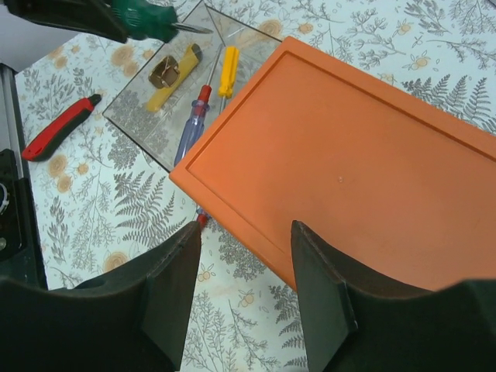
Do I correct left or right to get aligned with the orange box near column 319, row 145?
right
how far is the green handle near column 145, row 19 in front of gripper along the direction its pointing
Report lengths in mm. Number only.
186
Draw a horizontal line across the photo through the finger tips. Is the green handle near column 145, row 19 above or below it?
Above.
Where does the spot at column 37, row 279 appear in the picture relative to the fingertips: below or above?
Below.
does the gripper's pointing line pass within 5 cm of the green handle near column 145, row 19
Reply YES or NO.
NO.
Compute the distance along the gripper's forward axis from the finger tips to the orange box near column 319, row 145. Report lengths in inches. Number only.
3.6
